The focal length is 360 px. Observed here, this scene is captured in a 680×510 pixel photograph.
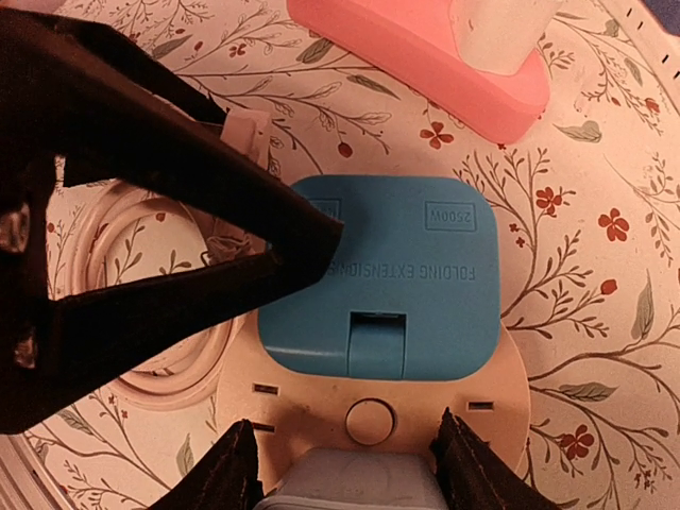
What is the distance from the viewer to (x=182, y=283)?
0.066m

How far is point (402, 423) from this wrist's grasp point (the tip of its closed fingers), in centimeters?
1.6

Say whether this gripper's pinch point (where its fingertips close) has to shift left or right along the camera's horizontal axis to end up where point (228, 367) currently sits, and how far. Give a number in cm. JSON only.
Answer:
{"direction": "left", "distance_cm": 3.7}

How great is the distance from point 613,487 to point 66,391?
0.621 feet

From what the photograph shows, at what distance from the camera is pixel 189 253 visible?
154mm

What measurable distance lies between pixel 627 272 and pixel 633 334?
1.07 inches

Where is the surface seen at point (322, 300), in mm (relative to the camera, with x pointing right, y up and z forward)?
(-5, -12, 93)

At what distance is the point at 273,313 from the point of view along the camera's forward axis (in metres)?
0.093

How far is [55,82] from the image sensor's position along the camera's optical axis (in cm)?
2.7

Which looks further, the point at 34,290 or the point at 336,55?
the point at 336,55

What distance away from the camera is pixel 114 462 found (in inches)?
5.18

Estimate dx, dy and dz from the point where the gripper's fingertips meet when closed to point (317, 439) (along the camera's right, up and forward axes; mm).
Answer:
(-9, -3, 4)

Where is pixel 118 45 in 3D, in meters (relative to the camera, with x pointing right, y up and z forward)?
(-0.080, 0.075, 0.098)

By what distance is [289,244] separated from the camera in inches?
2.78

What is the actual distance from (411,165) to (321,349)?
0.094 metres

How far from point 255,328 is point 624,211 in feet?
0.541

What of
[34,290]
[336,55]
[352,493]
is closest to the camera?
[34,290]

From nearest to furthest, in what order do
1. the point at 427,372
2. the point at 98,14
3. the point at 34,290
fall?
the point at 34,290
the point at 427,372
the point at 98,14

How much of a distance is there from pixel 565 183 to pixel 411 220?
9.5 centimetres

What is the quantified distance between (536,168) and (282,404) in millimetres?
140

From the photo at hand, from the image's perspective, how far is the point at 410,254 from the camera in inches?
3.71

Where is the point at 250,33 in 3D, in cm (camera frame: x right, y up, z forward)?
(-5.6, 13.4, 18.9)

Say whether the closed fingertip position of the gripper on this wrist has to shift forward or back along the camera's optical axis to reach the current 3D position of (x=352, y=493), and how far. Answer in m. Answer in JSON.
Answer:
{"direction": "back", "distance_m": 0.029}

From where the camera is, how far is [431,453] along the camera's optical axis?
92mm

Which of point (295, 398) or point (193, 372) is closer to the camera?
point (295, 398)

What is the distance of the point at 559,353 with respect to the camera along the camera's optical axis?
4.82 inches

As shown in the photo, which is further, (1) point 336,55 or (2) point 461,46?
(1) point 336,55
